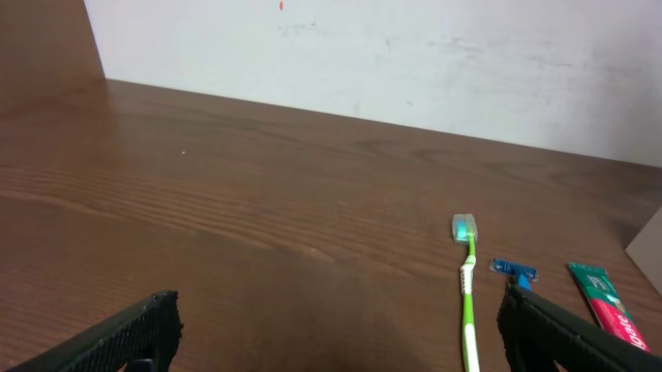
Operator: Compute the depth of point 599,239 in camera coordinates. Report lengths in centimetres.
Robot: Its depth is about 38.7 cm.
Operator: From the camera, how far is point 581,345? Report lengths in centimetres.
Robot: Around 6.2 cm.
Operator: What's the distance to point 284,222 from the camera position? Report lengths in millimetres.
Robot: Depth: 361 mm.
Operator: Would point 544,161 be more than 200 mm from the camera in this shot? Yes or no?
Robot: yes
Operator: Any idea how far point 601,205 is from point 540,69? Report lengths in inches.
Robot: 8.8 in or so.
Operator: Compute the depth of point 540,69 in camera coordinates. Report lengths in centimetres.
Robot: I'd say 51.8 cm.
